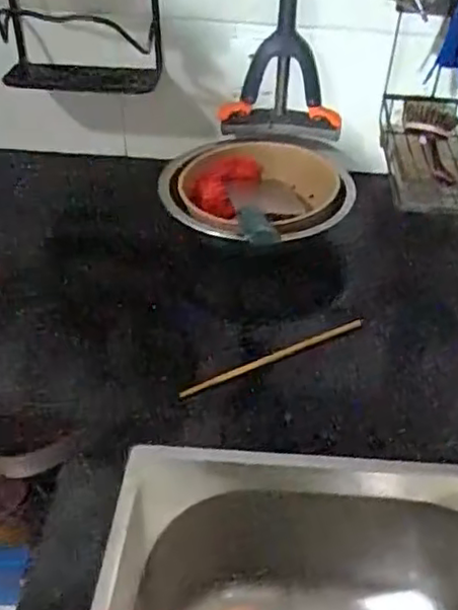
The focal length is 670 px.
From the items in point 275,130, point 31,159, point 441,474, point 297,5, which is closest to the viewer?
point 441,474

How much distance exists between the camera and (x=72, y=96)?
98.7cm

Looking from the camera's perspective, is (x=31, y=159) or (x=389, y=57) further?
(x=31, y=159)

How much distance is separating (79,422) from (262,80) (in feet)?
1.888

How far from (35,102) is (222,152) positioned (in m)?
0.297

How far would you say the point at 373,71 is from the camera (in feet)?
3.223

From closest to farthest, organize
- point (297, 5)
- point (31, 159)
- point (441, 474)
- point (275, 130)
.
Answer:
point (441, 474)
point (297, 5)
point (275, 130)
point (31, 159)

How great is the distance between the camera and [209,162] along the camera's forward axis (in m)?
0.972

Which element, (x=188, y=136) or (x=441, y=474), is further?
(x=188, y=136)

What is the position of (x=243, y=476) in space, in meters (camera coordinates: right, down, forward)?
(0.015, 0.162, 0.650)

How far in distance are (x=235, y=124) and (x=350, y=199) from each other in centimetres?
24.5

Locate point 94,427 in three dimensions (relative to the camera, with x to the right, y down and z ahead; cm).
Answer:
(-20.2, 18.3, 105.0)

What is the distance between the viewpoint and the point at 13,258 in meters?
0.959

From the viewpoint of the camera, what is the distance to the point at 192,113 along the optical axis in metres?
1.014

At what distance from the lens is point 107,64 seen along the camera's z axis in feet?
3.266

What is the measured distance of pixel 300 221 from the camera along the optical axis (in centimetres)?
83.7

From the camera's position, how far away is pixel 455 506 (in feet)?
2.059

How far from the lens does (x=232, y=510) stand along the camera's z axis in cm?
64.8

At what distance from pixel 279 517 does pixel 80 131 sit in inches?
26.85

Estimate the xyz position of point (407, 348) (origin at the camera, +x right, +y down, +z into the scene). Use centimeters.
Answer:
(23.2, 5.6, 86.3)

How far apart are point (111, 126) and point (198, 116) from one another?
135 millimetres

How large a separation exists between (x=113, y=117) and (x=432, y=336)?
0.570 meters

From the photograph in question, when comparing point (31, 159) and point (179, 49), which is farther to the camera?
point (31, 159)
